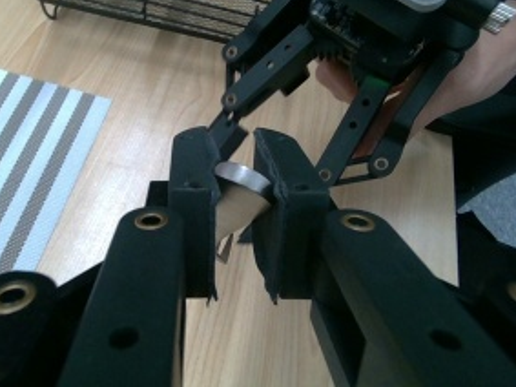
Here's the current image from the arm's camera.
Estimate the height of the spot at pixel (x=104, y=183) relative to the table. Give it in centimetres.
Its height is 0.0 centimetres.

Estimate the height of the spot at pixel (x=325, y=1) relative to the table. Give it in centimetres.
Its height is 16.0 centimetres.

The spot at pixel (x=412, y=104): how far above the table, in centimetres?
It's 15.4 centimetres up.

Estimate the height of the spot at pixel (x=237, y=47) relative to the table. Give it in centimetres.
It's 13.3 centimetres up.

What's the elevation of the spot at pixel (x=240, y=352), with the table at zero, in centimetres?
It's 0.0 centimetres up.

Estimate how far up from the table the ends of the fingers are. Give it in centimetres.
I'd estimate 17.9 centimetres.

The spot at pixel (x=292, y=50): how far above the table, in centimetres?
It's 14.3 centimetres up.

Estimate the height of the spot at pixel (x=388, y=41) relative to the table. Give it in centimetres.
It's 16.2 centimetres up.

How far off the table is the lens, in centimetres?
It's 27.8 centimetres up.

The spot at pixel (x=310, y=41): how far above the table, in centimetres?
It's 14.7 centimetres up.

